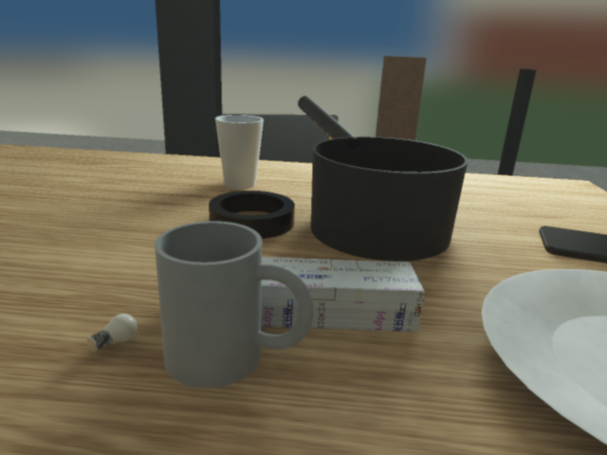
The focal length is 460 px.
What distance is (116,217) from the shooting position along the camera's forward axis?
1.821 ft

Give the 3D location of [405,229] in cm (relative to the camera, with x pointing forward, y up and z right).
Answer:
(46.6, -0.2, 10.2)

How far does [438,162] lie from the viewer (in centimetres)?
56.6

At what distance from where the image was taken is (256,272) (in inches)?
11.33

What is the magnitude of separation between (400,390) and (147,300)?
0.711 feet

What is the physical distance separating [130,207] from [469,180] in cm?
53.4

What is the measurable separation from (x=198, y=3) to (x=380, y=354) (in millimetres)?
2627

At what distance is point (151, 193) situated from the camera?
64.1cm

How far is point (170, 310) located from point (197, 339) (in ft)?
0.081

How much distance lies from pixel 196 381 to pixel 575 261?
41.9cm

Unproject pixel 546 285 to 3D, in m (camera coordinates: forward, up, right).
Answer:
(0.414, -0.052, 0.215)

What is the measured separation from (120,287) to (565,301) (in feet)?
1.267

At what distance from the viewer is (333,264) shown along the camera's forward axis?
15.09 inches

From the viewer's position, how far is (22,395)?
11.10 inches

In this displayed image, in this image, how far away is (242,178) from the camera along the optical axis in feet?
2.200

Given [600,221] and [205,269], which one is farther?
[600,221]

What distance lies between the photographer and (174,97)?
272.3 cm

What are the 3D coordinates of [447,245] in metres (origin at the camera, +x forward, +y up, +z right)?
(0.510, -0.019, 0.157)

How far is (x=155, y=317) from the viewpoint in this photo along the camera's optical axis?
36.7 centimetres
